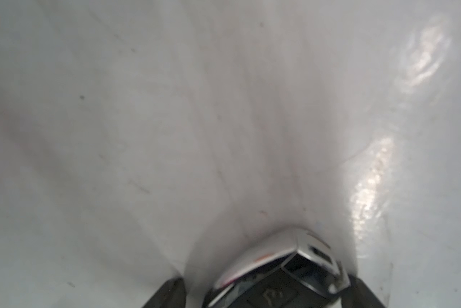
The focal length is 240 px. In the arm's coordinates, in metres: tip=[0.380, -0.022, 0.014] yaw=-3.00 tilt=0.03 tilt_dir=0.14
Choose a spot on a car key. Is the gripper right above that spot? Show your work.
Car key: pixel (272, 295)
Where the gripper would land: (267, 289)
Error right in the image ≈ 0.002 m
Error up in the image ≈ 0.018 m (as if seen from straight overhead; perspective puts the point's pixel below the landing spot)
Image right, in the arm's axes = (cos(yaw), sin(yaw)) = (cos(-3.00), sin(-3.00)) = (-0.990, -0.141)
Image up, in the arm's axes = (-sin(yaw), cos(yaw)) = (0.141, -0.990)
Move = error right × image right + error up × image up = 0.002 × (-0.990, -0.141) + 0.018 × (0.141, -0.990) = (0.001, -0.018) m
Target = tip + move = (0.380, -0.022) + (0.001, -0.018) = (0.381, -0.040) m
Length of the move = √(0.001² + (-0.018)²) = 0.018 m
Lined up (within 0.02 m)? 0.018 < 0.02, so yes
